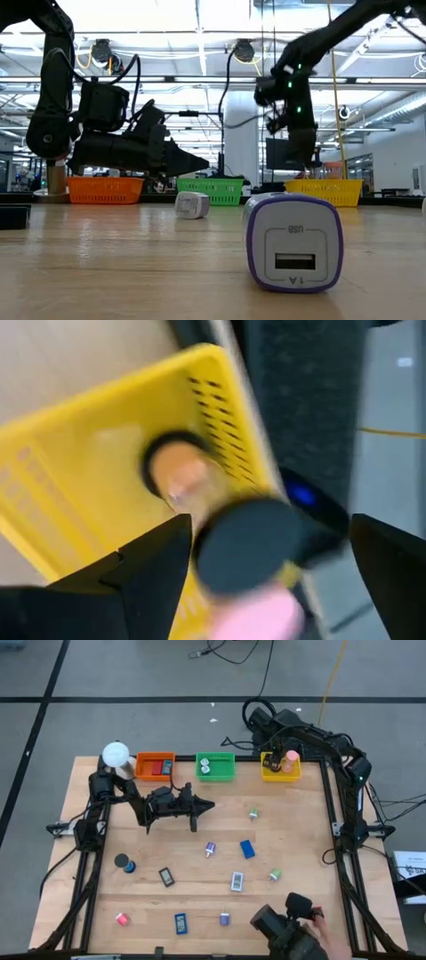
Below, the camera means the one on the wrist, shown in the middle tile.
Input: Please say distance from gripper finger tip until the pink roll located at (260, 616). (in centimeters) A rough figure will do. Leave out the unit.
Output: 6
